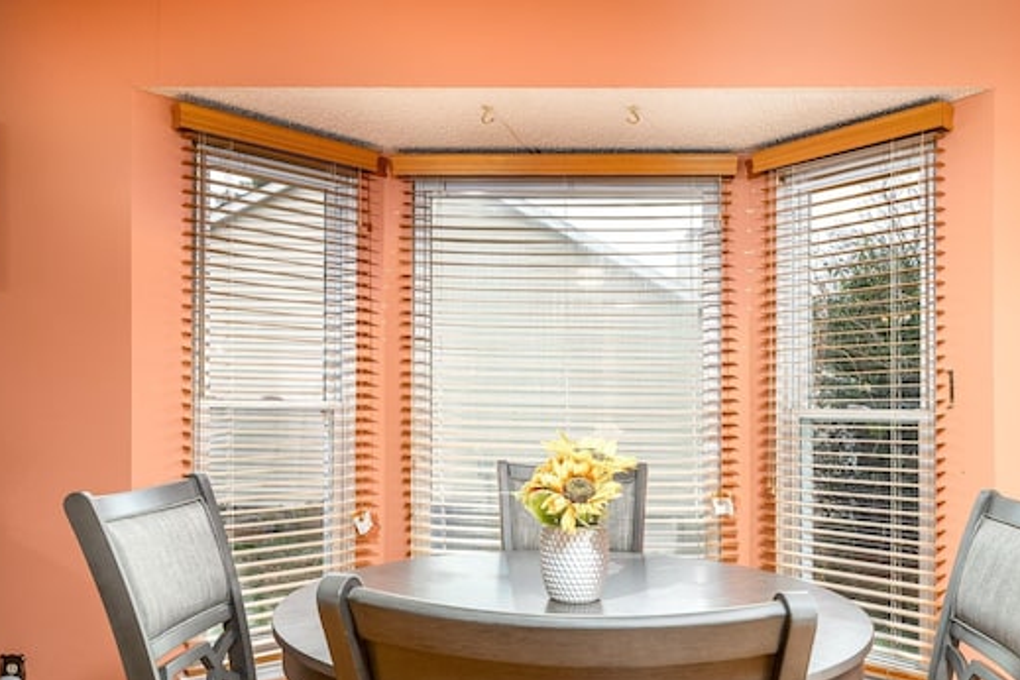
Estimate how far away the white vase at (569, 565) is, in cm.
165.6
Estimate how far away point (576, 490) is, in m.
1.684
